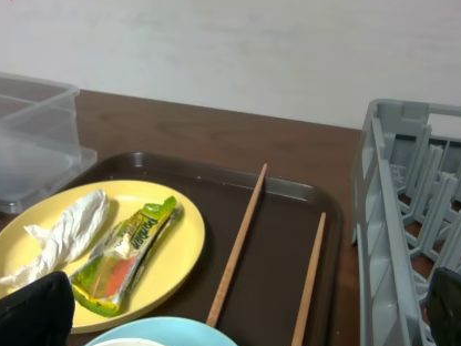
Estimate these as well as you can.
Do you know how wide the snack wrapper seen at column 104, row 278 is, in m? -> 0.046 metres
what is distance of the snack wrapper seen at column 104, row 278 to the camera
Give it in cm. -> 29.5 centimetres
